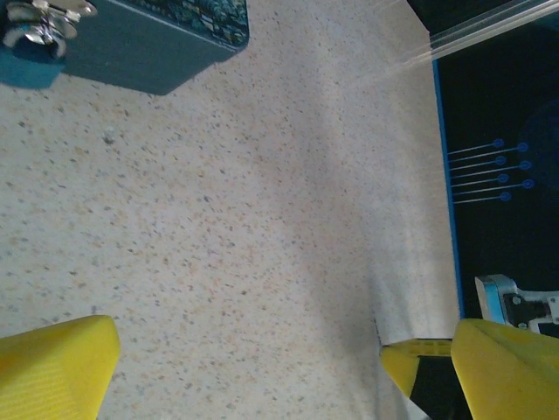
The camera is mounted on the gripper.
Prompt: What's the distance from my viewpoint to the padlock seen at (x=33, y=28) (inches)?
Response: 5.2 in

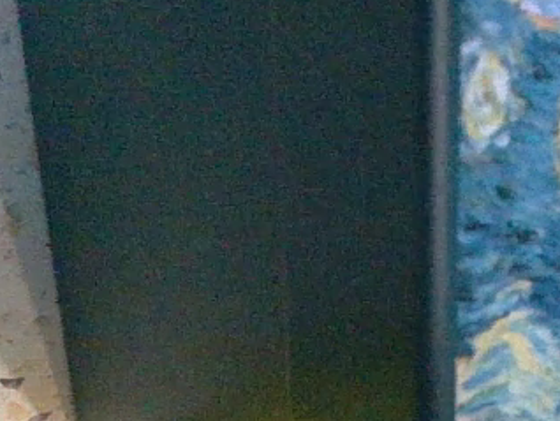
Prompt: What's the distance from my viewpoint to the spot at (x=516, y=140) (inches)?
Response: 1.9 in

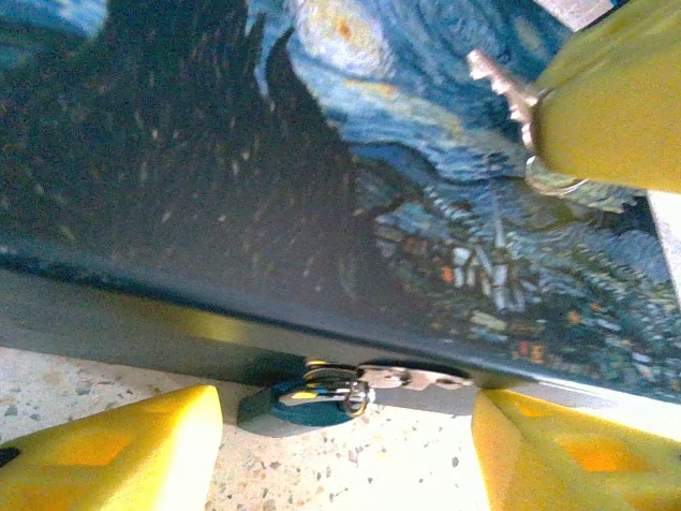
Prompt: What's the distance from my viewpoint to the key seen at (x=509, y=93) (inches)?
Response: 3.2 in

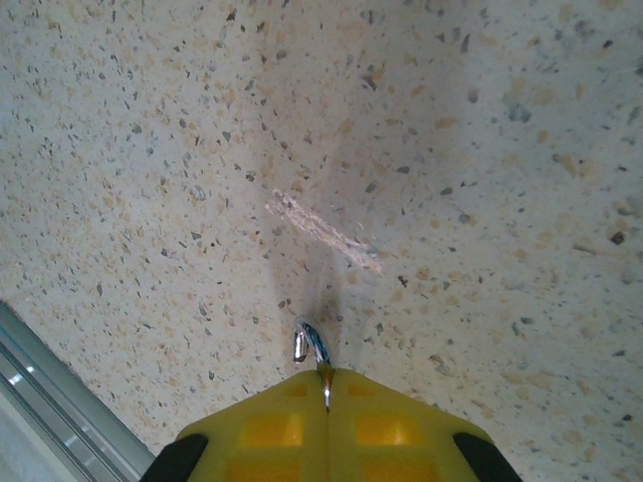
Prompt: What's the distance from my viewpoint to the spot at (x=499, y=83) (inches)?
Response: 2.7 in

